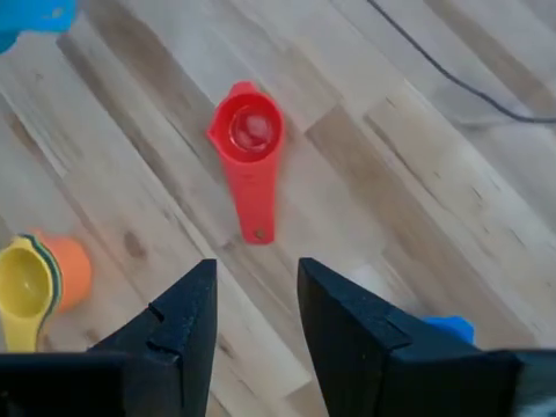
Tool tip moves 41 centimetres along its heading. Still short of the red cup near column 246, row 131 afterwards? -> No
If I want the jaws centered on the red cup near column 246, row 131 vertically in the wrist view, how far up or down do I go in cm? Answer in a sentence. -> Jog 0.4 centimetres up.
